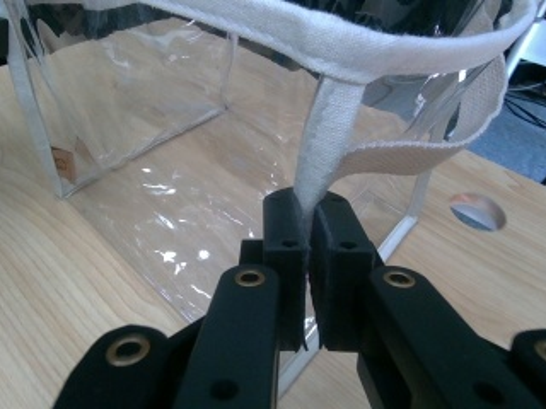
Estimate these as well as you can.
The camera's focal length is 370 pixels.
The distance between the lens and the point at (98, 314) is 9.7 in.
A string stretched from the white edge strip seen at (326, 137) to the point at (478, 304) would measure 9.8 in.
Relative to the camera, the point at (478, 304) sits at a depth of 10.8 in.
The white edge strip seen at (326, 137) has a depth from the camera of 3.5 in.
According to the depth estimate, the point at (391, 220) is 12.7 in from the camera.
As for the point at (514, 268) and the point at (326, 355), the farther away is the point at (514, 268).
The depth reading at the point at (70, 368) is 8.7 in.
